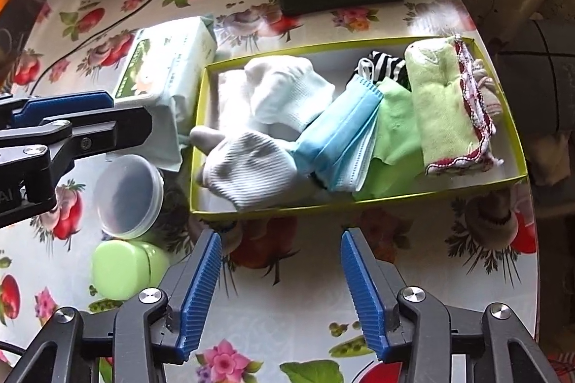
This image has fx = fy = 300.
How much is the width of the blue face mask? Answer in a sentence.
The blue face mask has a width of 4.4 cm.
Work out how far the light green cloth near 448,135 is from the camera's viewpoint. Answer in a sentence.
From the look of it, the light green cloth near 448,135 is 18.3 cm from the camera.
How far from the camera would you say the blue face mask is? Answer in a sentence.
From the lens, the blue face mask is about 19.2 cm away.
